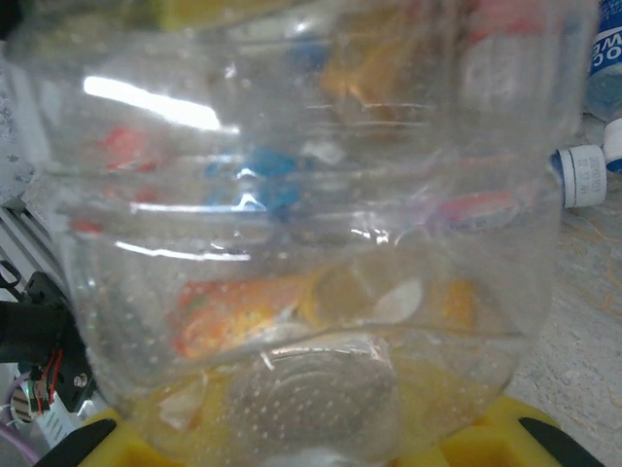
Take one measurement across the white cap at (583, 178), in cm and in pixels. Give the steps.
True span ≈ 3.1 cm
Edges: (581, 146), (586, 205)
Apparent span = √((586 - 581)² + (205 - 146)²) = 59 px
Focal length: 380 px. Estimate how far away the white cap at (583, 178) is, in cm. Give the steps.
Distance = focal length · true span / apparent span = 380 · 3.1 / 59 = 20.0 cm
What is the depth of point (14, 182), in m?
0.615
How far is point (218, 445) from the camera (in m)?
0.057
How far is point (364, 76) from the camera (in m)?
0.184
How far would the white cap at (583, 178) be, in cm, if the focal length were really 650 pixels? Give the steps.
Distance = focal length · true span / apparent span = 650 · 3.1 / 59 = 34.2 cm
